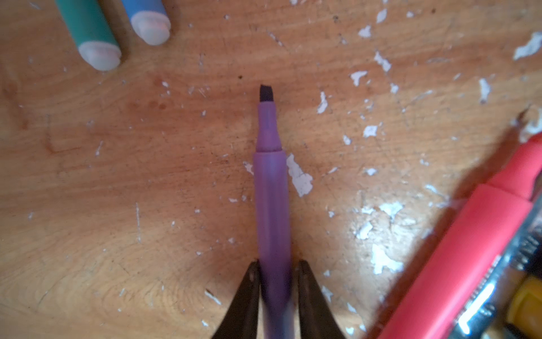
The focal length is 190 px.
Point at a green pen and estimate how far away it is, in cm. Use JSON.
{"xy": [82, 13], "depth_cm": 8.6}
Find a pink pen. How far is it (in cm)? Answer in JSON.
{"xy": [494, 213], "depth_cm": 7.2}
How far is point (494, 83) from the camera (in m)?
0.077
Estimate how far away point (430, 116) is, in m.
0.081
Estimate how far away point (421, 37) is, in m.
0.078
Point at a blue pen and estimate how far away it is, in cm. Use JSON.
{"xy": [149, 20], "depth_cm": 8.1}
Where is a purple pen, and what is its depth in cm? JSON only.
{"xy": [270, 156], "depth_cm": 7.8}
